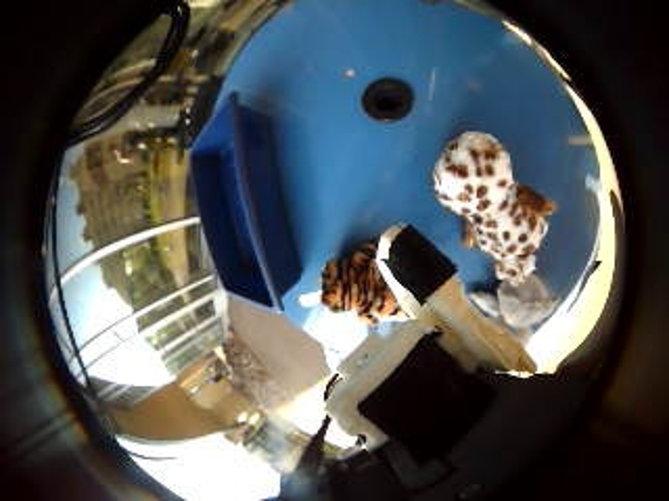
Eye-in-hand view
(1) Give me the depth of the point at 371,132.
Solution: 18.9 cm
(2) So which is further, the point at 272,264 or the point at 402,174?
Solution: the point at 272,264
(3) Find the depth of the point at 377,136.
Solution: 18.8 cm
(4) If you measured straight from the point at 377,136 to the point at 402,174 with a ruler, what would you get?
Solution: 6.4 cm
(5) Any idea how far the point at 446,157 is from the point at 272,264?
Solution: 27.8 cm
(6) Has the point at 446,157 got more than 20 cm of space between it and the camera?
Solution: nope
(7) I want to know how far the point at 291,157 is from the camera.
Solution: 25.8 cm
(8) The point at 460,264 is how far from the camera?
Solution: 18.8 cm
